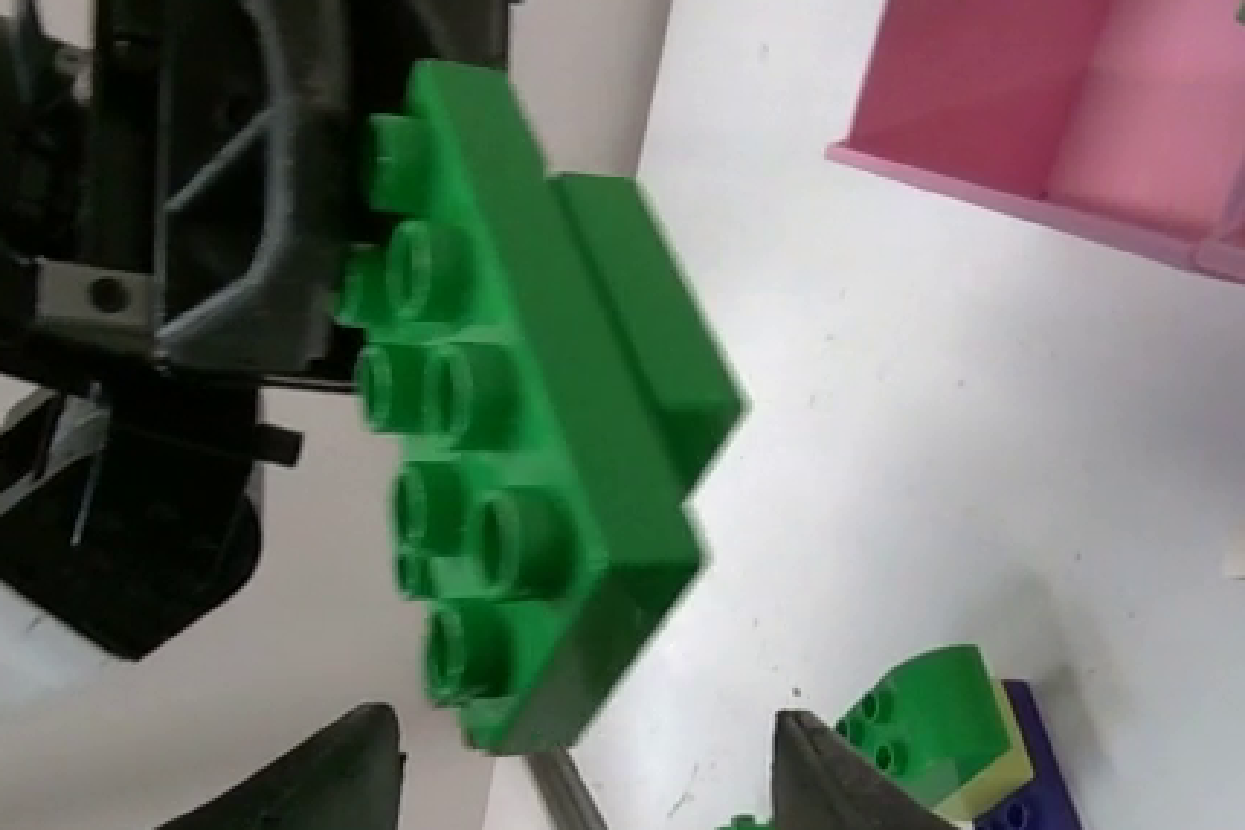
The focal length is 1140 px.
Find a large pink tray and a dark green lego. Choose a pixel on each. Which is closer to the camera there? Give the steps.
Large pink tray: at (1069, 79), depth ≈ 32.8 cm
Dark green lego: at (547, 375), depth ≈ 9.7 cm
Compare the depths: 9.7 < 32.8
Closer to the camera: dark green lego
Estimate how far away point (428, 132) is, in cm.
11.5
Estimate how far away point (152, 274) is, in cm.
19.1
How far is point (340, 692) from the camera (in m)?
0.792
